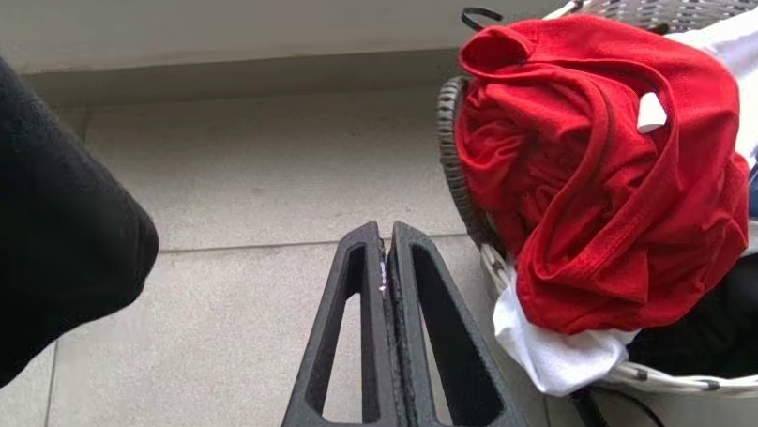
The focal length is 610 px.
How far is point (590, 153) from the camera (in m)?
0.36
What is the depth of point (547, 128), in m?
0.38
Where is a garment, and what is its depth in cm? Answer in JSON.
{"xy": [592, 175], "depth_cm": 36.9}
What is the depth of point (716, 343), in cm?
45.6
